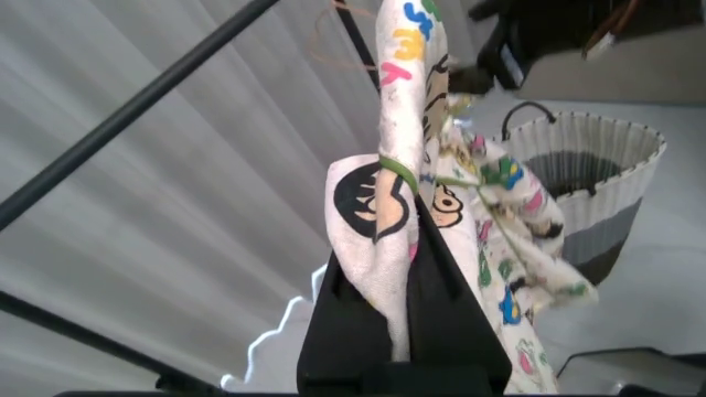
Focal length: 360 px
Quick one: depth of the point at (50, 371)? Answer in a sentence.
Its depth is about 1.054 metres.
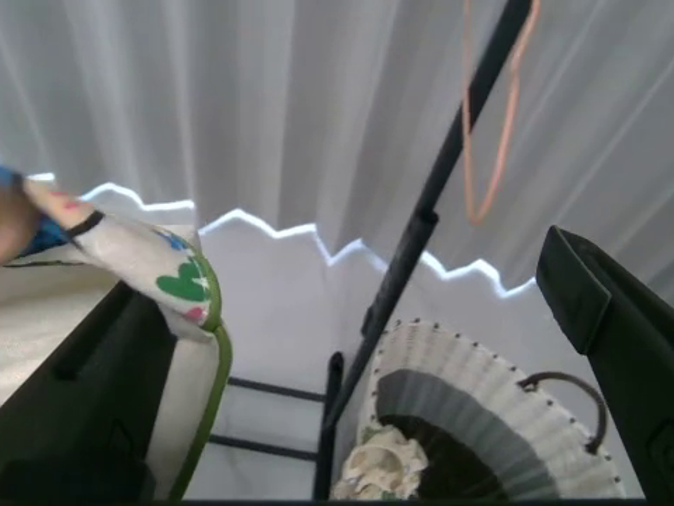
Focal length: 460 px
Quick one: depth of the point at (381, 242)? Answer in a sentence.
Its depth is about 1.396 metres.
